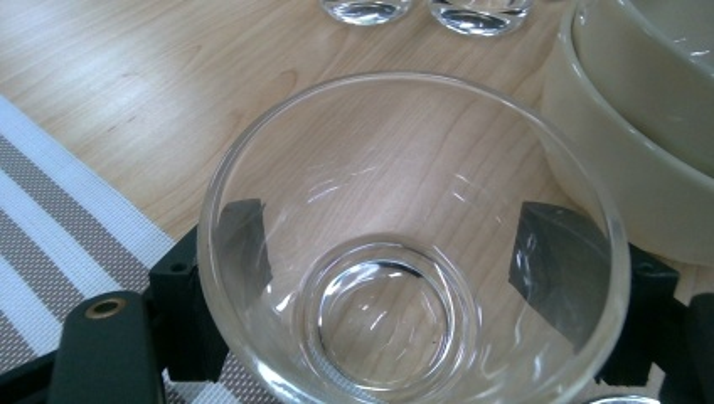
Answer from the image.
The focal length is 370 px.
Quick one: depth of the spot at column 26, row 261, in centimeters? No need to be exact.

15

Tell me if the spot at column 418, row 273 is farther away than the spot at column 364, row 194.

no

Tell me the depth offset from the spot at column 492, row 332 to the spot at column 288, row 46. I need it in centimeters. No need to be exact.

11

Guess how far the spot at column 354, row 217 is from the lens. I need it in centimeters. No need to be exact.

15

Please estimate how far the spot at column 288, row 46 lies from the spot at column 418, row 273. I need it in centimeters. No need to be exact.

16

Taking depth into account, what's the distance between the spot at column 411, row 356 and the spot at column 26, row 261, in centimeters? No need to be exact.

16

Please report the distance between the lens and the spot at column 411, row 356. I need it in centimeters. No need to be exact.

11

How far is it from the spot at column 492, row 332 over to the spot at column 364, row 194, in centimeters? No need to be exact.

7

